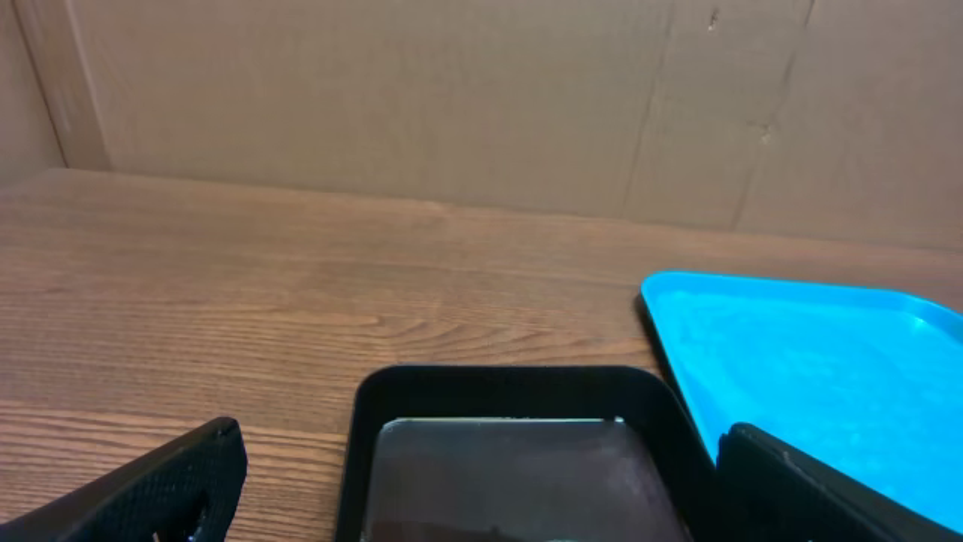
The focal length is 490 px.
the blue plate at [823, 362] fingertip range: 16.2 in
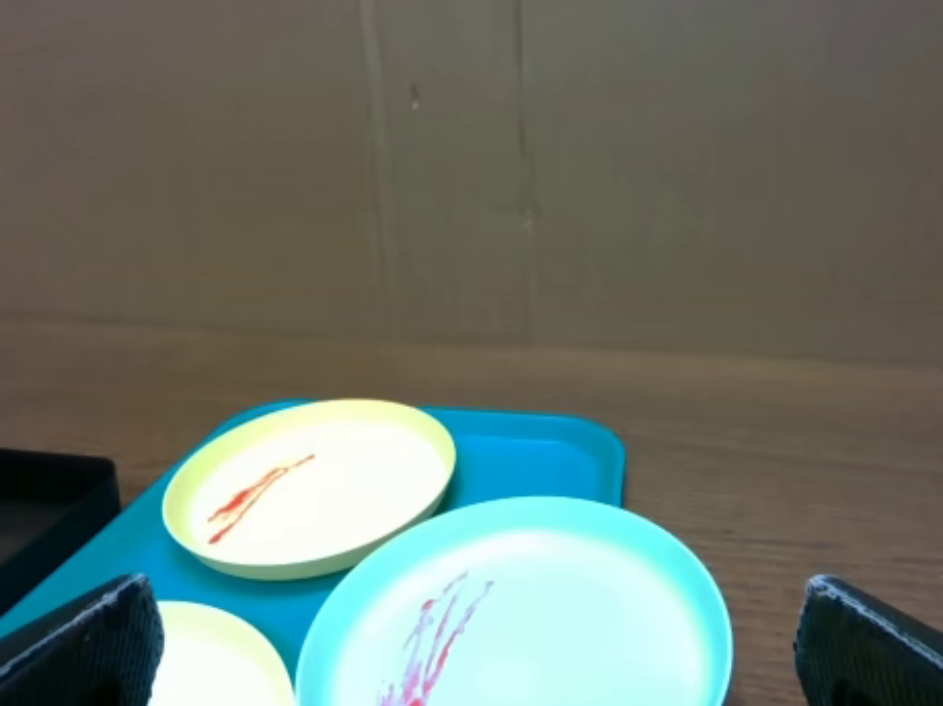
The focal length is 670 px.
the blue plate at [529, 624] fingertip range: 9.8 in
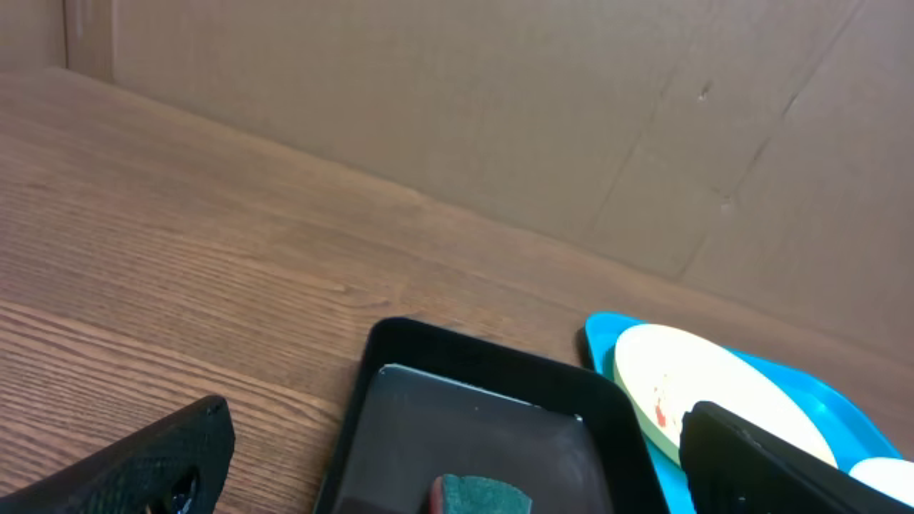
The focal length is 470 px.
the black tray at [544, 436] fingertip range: 10.1 in
